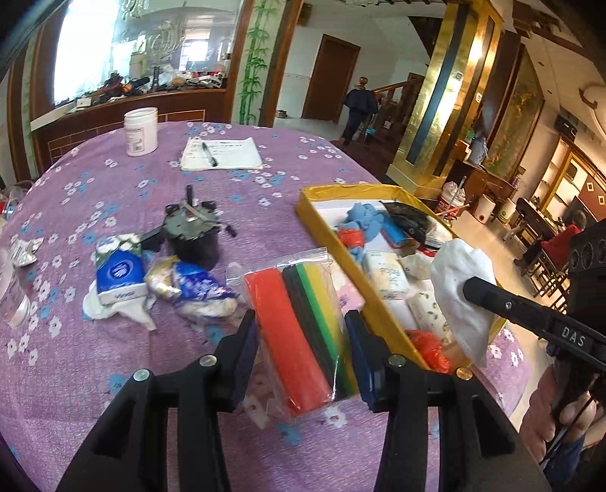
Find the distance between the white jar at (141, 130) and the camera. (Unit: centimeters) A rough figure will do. approximately 38 centimeters
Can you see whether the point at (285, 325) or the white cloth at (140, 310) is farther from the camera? the white cloth at (140, 310)
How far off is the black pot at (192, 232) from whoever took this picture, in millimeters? approximately 207 millimeters
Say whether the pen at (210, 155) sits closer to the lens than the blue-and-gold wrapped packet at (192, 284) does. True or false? false
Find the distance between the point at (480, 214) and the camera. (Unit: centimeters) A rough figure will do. approximately 276 centimeters
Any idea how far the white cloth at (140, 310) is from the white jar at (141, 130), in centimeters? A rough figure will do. approximately 45 centimeters
